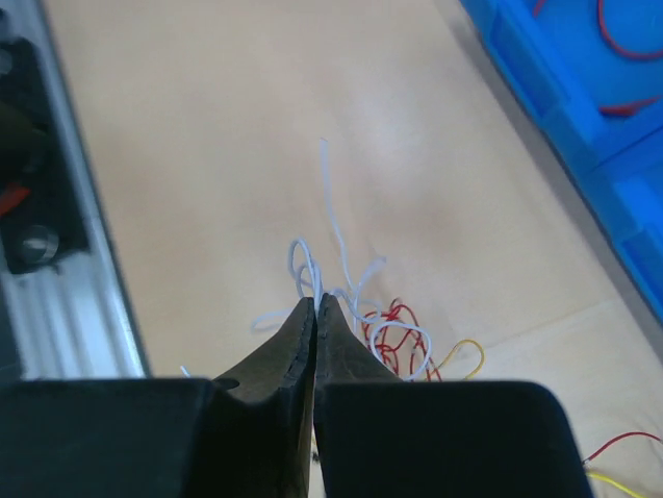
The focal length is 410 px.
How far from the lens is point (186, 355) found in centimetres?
28.7

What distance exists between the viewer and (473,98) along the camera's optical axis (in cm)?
27.4

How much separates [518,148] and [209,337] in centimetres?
24.4

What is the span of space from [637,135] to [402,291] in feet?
0.49

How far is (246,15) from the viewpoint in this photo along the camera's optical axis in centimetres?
30.8

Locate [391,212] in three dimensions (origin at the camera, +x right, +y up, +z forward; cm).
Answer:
(4.0, 2.5, 27.5)

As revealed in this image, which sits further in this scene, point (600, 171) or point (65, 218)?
point (65, 218)

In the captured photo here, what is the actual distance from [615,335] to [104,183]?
36.6cm

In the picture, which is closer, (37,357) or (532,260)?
(532,260)

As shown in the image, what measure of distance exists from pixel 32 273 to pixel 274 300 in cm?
19.2

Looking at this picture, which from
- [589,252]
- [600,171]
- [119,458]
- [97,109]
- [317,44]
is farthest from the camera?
[97,109]

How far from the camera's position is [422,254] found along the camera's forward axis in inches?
10.59

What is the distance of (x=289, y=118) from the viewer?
0.964 feet

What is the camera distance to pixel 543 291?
0.835ft

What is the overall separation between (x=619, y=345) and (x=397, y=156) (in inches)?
7.11

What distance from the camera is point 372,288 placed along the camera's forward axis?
0.892ft

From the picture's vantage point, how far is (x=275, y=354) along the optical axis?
9.0cm

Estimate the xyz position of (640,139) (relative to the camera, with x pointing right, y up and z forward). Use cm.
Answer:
(14.6, 5.2, 19.1)

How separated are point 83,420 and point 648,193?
0.821ft

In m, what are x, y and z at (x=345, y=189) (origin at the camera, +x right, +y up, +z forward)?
(0.009, 0.041, 0.282)

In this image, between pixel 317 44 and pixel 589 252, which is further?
pixel 317 44

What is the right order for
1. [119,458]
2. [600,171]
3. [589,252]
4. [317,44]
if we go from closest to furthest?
[119,458] < [600,171] < [589,252] < [317,44]

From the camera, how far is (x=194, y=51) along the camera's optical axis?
12.29 inches
